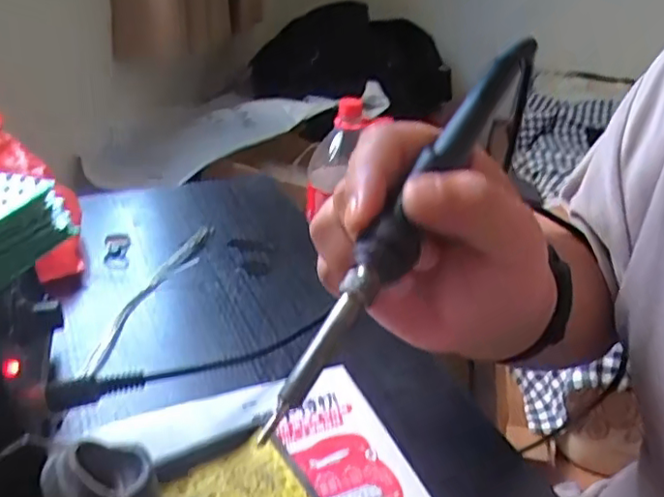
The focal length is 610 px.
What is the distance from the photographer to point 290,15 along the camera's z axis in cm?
187.5

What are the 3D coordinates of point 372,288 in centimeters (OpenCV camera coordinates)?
(1.4, 1.4, 21.3)

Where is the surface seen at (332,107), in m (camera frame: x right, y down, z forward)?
(0.001, -0.321, 1.381)

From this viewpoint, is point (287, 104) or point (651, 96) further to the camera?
point (287, 104)

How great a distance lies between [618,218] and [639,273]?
0.035m

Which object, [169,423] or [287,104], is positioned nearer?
[169,423]

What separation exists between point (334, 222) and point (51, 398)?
6.67 inches

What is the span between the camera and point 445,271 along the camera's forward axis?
0.246 metres

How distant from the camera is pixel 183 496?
0.273 meters

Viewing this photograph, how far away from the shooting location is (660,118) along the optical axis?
1.079ft

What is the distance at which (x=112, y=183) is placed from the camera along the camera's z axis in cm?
118.3

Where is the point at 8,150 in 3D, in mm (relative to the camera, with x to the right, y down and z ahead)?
(-276, -84, 515)

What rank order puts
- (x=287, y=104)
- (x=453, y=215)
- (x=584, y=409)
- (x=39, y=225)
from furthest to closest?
(x=287, y=104)
(x=584, y=409)
(x=39, y=225)
(x=453, y=215)

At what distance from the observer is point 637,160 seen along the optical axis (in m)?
0.340

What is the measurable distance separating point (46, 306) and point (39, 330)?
0.50 inches

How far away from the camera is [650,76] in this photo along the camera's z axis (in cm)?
34.8

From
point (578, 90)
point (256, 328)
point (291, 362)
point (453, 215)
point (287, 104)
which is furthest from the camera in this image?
point (287, 104)

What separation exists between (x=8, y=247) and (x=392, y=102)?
4.023ft

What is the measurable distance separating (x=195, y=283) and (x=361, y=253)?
0.277m

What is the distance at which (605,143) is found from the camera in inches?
14.44

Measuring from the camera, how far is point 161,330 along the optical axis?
0.417 m

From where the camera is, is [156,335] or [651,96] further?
[156,335]

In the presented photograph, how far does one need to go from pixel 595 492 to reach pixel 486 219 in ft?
1.126
